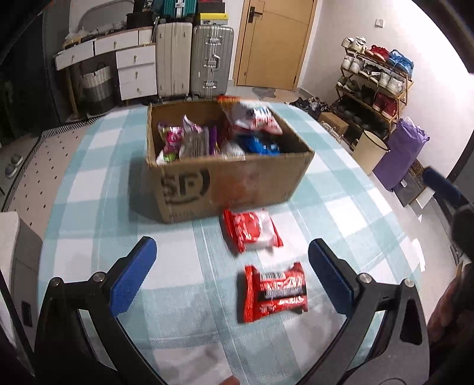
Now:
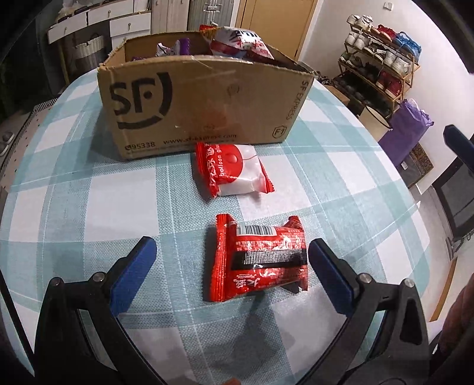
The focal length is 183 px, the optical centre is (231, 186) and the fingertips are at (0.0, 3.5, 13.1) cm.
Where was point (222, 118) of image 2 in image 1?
[244, 193]
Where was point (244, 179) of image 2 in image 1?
[262, 239]
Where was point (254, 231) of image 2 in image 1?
[271, 276]
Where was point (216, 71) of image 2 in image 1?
[242, 165]
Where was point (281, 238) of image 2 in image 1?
[288, 279]
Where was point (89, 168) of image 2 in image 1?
[133, 227]
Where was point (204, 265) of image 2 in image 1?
[237, 300]
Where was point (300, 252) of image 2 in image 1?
[301, 288]
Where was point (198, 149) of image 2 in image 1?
[226, 217]
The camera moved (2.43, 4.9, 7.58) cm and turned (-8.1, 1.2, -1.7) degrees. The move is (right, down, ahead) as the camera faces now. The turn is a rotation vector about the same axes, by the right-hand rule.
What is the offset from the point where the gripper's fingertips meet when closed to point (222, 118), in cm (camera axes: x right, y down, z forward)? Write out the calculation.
Match in image 1: (244, 193)
Lens distortion: too large to triangulate
Depth ≈ 19.6 cm
Right of the camera ≈ -1.1 cm
Down from the camera ≈ -7.8 cm
From the fingertips = (right, down, depth) − fingertips = (-1.1, -7.8, 19.6) − (0.0, 3.5, 13.1) = (-1.1, -11.3, 6.5) cm
Between the fingers? no
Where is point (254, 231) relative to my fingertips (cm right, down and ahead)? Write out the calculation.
Match in image 1: (271, 276)
Lens distortion: too large to triangulate
Depth ≈ 14.4 cm
Right of the camera = (x − centre x) × depth ÷ focal length = (254 − 231) × 14.4 ÷ 183 = 1.8 cm
Down from the camera = (y − centre y) × depth ÷ focal length = (231 − 186) × 14.4 ÷ 183 = 3.5 cm
From the fingertips = (right, down, depth) − fingertips = (1.8, 3.5, 14.4) − (0.0, 3.5, 13.1) = (1.8, 0.0, 1.3) cm
Between the fingers? maybe
